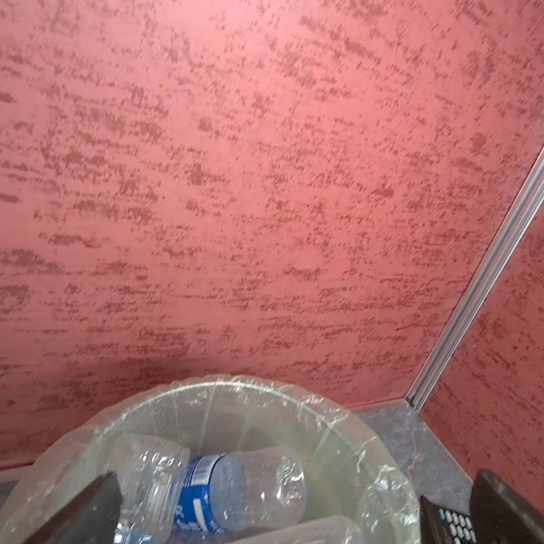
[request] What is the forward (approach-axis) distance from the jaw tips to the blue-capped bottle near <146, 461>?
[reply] 0.140 m in the pointing direction.
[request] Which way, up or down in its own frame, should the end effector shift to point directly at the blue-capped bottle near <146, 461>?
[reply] Move the gripper down.
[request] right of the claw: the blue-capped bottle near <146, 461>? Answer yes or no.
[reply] no
